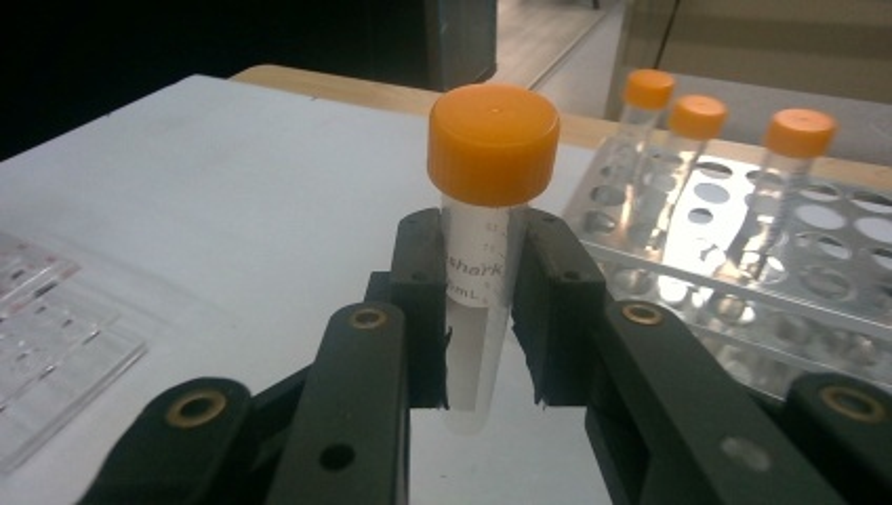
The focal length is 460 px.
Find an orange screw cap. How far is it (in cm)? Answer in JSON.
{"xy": [697, 114], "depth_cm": 18.2}
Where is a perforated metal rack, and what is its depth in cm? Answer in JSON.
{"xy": [794, 320], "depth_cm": 18.7}
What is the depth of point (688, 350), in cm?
6.4
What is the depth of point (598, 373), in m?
0.076
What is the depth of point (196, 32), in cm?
100.4
